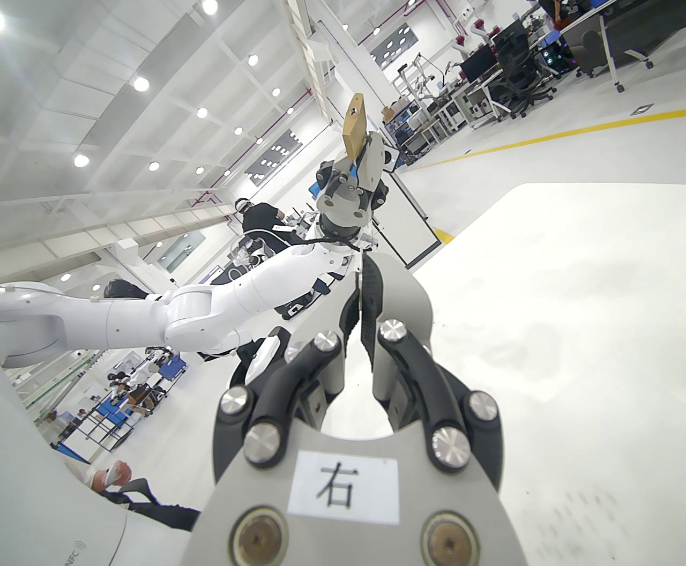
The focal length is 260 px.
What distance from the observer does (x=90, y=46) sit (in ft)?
8.152

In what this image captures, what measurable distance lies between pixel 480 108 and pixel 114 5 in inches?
223.19

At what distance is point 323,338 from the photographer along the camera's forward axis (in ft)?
0.317

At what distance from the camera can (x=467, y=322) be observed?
0.386 meters

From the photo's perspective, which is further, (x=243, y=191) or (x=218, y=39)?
(x=243, y=191)

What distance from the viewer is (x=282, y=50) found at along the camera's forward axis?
495.1 cm

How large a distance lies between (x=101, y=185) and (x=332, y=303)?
652.0 centimetres

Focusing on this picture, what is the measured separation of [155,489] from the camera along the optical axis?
2358 mm

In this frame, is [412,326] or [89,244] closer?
[412,326]

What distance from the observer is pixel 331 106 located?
623.8 centimetres

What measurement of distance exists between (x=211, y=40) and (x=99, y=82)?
1762mm

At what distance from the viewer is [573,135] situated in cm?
217.6

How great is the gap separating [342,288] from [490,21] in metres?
7.212

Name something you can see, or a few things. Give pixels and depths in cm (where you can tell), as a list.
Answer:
- key (360, 287): 13.3 cm
- padlock (354, 125)

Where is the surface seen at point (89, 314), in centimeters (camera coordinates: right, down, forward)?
(-45.0, 8.9, 41.3)

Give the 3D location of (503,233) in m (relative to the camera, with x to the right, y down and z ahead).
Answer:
(0.303, -0.058, 0.481)

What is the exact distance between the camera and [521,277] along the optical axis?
0.368 meters

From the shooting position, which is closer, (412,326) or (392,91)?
(412,326)
